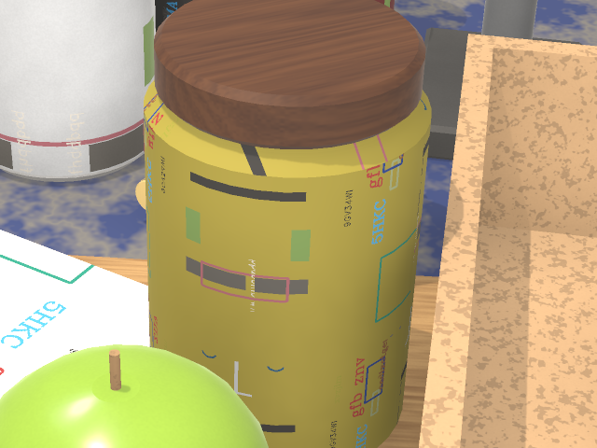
Is the spot at pixel 42,250 in front of the jar at 289,207, as seen from the camera? Return a boolean.
false

If I'm looking through this camera, how far away is the spot at pixel 25,360 in m? Number only.
0.447

Depth estimate for the spot at pixel 9,121, please. In m, please. Number only.
0.525

For this image, determine the depth of the spot at pixel 409,376. In m, please. Number only.
0.448

Looking at this photo, what's the depth of the spot at pixel 535,322 in m? Number only.
0.470

